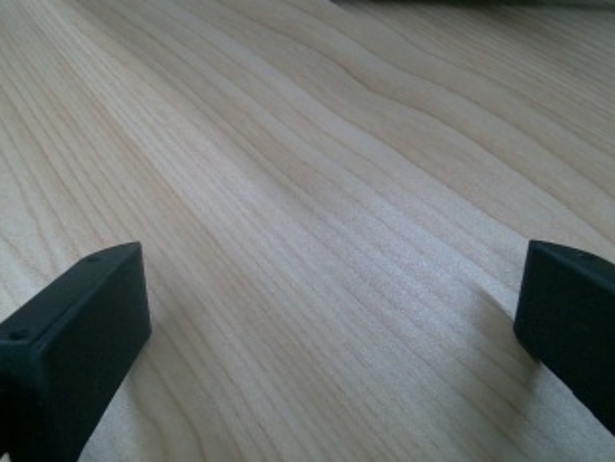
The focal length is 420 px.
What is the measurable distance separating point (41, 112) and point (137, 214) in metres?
0.059

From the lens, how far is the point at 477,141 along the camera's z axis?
14.5 cm

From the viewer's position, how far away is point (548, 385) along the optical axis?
106 millimetres

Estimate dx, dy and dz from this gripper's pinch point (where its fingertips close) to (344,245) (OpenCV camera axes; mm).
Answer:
(6, -2, 11)

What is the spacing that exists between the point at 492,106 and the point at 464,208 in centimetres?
4.7

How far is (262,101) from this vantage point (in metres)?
0.150

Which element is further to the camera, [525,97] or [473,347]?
[525,97]

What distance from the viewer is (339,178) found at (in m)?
0.135

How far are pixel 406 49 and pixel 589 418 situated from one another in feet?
0.450

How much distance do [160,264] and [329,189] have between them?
0.056 meters

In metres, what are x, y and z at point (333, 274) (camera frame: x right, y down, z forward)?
(0.007, 0.012, 0.119)

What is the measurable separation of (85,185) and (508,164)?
0.137m

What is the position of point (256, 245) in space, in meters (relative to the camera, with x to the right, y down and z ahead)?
(-0.015, 0.004, 0.122)

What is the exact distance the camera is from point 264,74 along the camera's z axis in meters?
0.158

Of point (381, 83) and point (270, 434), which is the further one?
point (381, 83)

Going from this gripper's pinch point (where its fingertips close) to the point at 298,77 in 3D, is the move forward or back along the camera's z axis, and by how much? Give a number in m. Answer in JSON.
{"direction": "forward", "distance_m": 0.045}

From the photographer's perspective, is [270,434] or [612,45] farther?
[612,45]

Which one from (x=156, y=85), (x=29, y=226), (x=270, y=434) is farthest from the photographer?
(x=156, y=85)

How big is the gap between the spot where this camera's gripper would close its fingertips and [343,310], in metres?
0.016

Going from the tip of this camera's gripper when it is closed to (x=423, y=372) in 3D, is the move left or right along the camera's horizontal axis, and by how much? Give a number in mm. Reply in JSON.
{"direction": "right", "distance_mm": 25}

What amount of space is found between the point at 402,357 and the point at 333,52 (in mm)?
118

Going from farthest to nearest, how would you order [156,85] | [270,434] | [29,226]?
[156,85], [29,226], [270,434]

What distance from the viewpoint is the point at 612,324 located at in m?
0.069

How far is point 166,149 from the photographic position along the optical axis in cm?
13.8

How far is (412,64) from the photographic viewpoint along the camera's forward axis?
16.3 cm

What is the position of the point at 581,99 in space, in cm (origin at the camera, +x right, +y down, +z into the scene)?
(10.0, -4.8, 15.6)

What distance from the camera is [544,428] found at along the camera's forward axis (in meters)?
0.101
